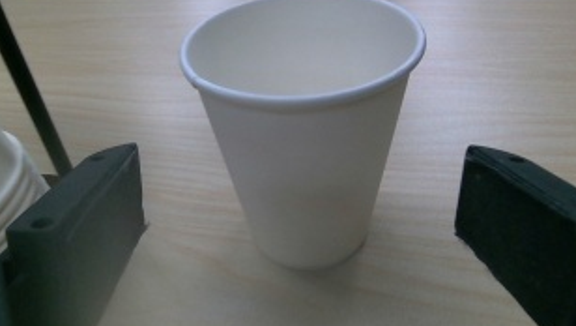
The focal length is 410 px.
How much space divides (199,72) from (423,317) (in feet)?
0.380

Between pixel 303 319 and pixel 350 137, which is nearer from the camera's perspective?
pixel 350 137

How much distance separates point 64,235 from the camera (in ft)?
0.205

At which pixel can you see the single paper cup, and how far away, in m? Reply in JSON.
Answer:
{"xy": [303, 120], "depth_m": 0.107}

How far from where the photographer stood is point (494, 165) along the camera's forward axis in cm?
8.8

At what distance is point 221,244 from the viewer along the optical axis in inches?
7.06

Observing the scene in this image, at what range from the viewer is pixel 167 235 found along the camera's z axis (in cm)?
18.5

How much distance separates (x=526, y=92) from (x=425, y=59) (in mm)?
67

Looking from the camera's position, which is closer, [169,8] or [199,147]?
[199,147]

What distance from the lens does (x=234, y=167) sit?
0.451 feet

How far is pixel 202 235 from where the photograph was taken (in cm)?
18.4

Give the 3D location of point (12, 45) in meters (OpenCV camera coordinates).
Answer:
(-0.092, -0.039, 0.126)

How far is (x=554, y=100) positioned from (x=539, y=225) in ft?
0.686

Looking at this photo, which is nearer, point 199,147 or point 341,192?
point 341,192

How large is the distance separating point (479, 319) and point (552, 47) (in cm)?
23.0

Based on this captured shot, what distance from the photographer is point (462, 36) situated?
1.020ft

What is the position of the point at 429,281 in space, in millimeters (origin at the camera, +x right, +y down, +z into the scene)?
(54, 45, 161)

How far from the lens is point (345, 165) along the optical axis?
4.94 inches
